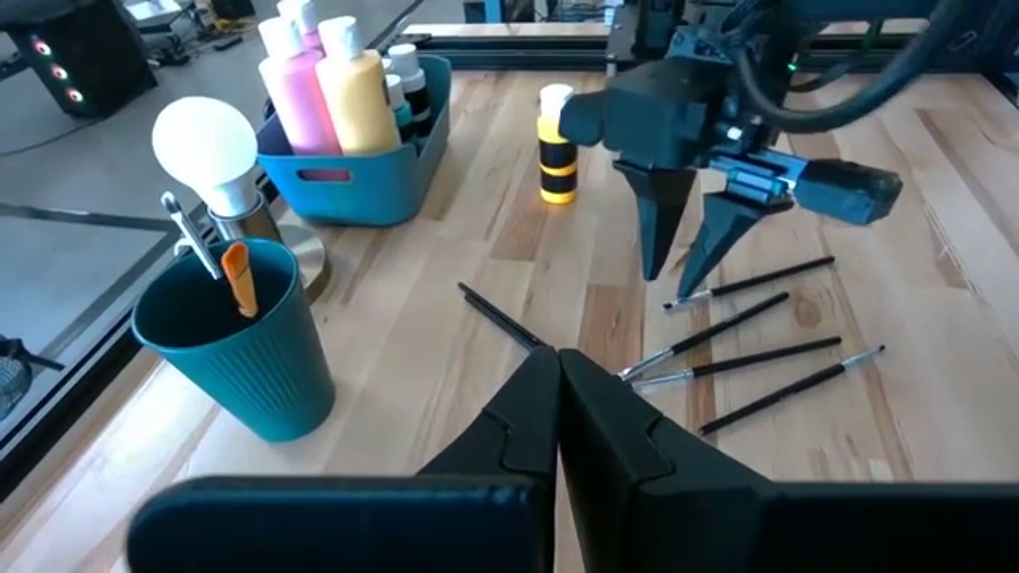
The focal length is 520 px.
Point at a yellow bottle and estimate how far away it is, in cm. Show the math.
Location: (352, 77)
Endpoints: (323, 94), (384, 79)
Size in the image = √((384 − 323)² + (94 − 79)²) = 63 px
Actual size ≈ 4.7 cm
Depth = focal length × actual size / size in the image = 520 × 4.7 / 63 = 38.8 cm
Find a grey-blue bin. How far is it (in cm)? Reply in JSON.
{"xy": [376, 199], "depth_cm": 43.6}
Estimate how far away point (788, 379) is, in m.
0.317
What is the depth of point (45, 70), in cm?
266.3
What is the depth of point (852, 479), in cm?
27.0
